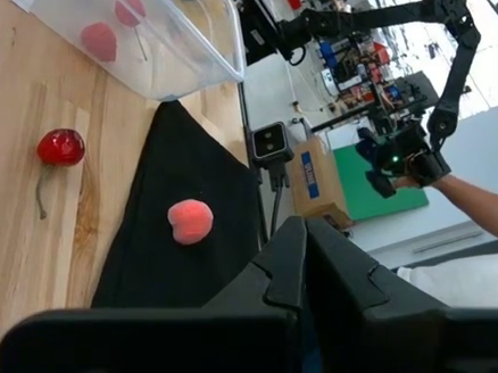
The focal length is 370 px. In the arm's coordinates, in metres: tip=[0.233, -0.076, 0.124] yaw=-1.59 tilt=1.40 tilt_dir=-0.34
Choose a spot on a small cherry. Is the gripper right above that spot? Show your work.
Small cherry: pixel (60, 147)
Where the gripper would land: (5, 340)
Error right in the image: about -0.032 m (as if seen from straight overhead; perspective puts the point's pixel right of the landing spot)
Error up in the image: about 0.089 m
Image right, in the arm's axes = (cos(yaw), sin(yaw)) = (cos(-1.59), sin(-1.59)) = (-0.019, -1.000)
Image up, in the arm's axes = (-sin(yaw), cos(yaw)) = (1.000, -0.019)
Move = error right * image right + error up * image up = -0.032 * (-0.019, -1.000) + 0.089 * (1.000, -0.019) = (0.090, 0.030) m
New position = tip + move = (0.233, -0.076) + (0.090, 0.030) = (0.323, -0.046) m
Distance to move = sqrt(0.090^2 + 0.030^2) = 0.095 m
Lined up (within 0.02 m)? 0.095 >= 0.02, so no
